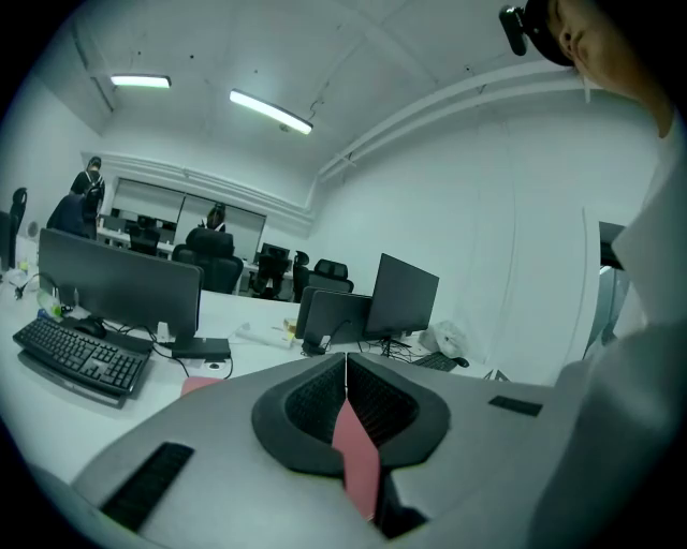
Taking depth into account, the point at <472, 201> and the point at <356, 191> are 6.0 ft apart.
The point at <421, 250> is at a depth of 4.7 ft.
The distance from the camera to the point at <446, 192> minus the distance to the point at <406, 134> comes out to -1.7 ft.
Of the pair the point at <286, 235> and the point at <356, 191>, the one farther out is the point at <286, 235>.
